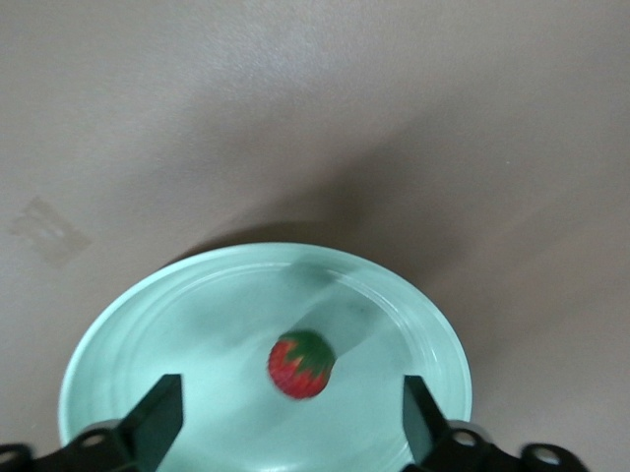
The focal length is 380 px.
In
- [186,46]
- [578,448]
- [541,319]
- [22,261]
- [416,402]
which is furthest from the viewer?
[578,448]

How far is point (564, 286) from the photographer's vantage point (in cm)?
20.4

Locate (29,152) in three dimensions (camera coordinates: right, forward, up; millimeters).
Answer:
(-123, 161, 37)

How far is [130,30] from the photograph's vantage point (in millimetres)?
150

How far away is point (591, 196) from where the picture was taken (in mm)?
189

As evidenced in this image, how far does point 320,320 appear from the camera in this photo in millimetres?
194

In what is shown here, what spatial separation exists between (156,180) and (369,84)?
103mm

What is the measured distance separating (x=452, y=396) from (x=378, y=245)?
0.09 metres

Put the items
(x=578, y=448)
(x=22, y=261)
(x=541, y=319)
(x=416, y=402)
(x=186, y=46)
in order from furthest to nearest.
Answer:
(x=578, y=448) > (x=541, y=319) > (x=22, y=261) > (x=186, y=46) > (x=416, y=402)

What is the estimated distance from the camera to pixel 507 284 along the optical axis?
0.660 ft

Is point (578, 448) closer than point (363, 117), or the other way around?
point (363, 117)

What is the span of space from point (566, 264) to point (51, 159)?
0.25 m

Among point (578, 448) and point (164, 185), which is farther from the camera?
point (578, 448)

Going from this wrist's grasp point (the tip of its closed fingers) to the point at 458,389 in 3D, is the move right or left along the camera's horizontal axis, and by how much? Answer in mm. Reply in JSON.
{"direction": "right", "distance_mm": 81}

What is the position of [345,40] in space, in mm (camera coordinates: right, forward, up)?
(11, 158, 83)

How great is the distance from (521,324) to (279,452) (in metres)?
0.15

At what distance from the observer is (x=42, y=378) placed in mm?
196

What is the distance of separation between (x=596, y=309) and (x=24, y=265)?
29.5cm

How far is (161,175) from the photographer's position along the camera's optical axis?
0.555ft

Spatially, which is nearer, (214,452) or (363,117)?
(363,117)

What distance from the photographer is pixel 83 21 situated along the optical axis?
0.15 m

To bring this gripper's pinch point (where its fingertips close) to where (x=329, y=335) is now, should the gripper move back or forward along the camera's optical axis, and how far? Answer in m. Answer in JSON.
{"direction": "forward", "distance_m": 0.033}

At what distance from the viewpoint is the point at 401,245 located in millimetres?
189

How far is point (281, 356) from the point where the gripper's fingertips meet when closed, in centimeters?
1.8

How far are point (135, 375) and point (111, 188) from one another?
9.5 cm

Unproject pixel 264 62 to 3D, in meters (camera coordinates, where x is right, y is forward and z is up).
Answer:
(-0.022, 0.158, 0.074)

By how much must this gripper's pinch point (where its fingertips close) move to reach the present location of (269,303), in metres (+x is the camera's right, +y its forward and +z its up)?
(-0.014, 0.024, 0.031)
